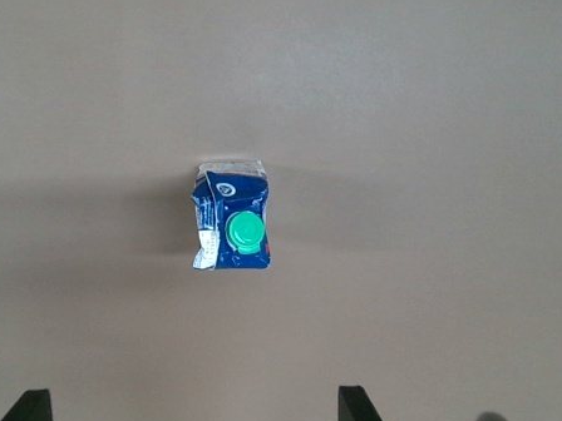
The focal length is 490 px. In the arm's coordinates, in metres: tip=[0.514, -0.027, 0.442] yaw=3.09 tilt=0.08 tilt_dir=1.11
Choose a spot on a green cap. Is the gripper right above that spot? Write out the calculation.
Green cap: at (245, 226)
Spot straight below the gripper: (220, 237)
Offset right in the image ≈ 0.021 m
Offset up in the image ≈ 0.010 m
Image right, in the arm's axes = (cos(yaw), sin(yaw)) = (cos(3.09), sin(3.09)) = (-0.999, 0.052)
Image up, in the arm's axes = (-sin(yaw), cos(yaw)) = (-0.052, -0.999)
Move = offset right × image right + offset up × image up = 0.021 × (-0.999, 0.052) + 0.010 × (-0.052, -0.999) = (-0.021, -0.009) m
New position = tip + move = (0.514, -0.027) + (-0.021, -0.009) = (0.493, -0.036) m
Length of the move = √((-0.021)² + (-0.009)²) = 0.023 m
Lined up (within 0.02 m)? 0.023 ≥ 0.02, so no
